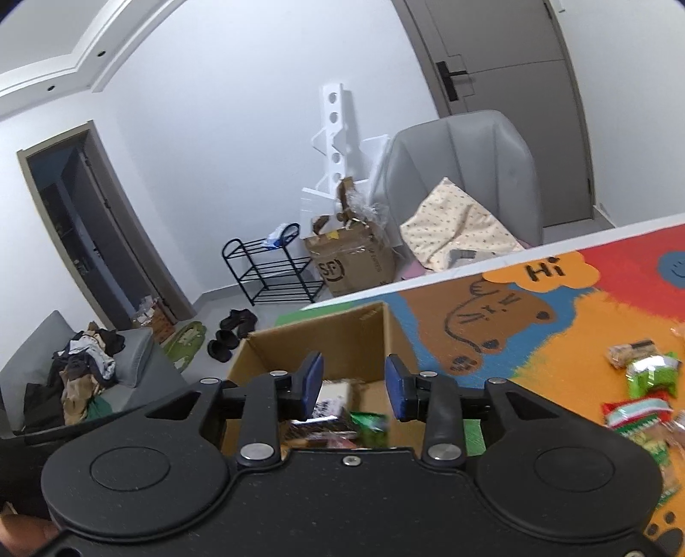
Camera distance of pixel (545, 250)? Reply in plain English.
Seen from the camera, pixel (545, 250) lies at a depth of 0.42 m.

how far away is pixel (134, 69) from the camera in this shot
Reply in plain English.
Pixel (134, 69) appears at a camera distance of 1.64 m.

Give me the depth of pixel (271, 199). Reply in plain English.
The distance from the camera to pixel (271, 199) is 2.08 m.

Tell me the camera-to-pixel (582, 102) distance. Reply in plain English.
Measured from the camera, pixel (582, 102) is 1.24 m away.

